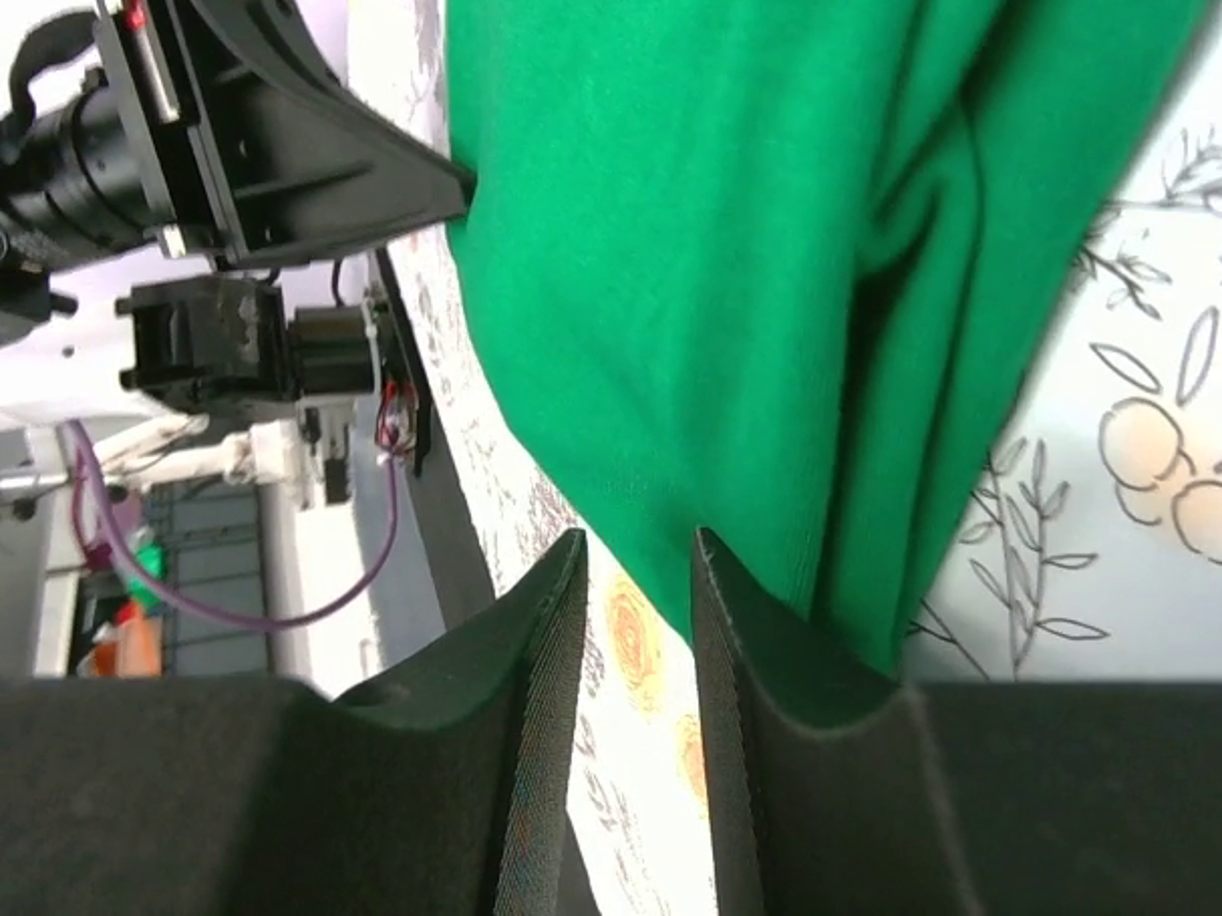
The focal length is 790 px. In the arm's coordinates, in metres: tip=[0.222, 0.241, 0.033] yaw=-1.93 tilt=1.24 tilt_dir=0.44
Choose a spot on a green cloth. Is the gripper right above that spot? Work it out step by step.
Green cloth: pixel (794, 190)
Spot straight below the gripper: (739, 529)
Gap right in the picture ≈ 0.040 m
Gap up in the picture ≈ 0.060 m
Picture right, in the arm's axes = (cos(yaw), sin(yaw)) = (cos(-1.93), sin(-1.93)) = (-0.352, -0.936)
Picture up, in the arm's axes = (-sin(yaw), cos(yaw)) = (0.936, -0.352)
Move = gap right · picture right + gap up · picture up = 0.040 · (-0.352, -0.936) + 0.060 · (0.936, -0.352) = (0.042, -0.059) m
Target = tip + move = (0.222, 0.241) + (0.042, -0.059) = (0.264, 0.182) m
Length of the move = √(0.042² + (-0.059)²) = 0.072 m
Lined up (within 0.02 m)? 0.072 ≥ 0.02, so no
